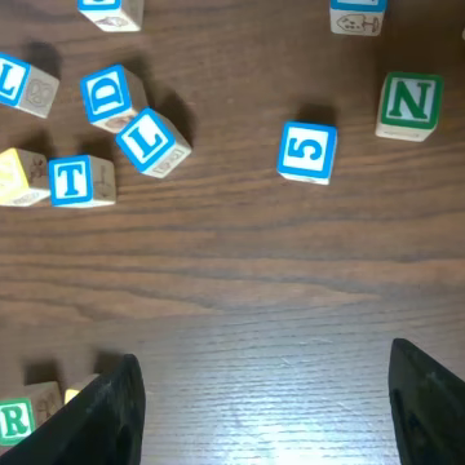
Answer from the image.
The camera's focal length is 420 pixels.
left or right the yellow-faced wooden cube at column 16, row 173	left
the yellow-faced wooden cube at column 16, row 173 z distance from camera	277 millimeters
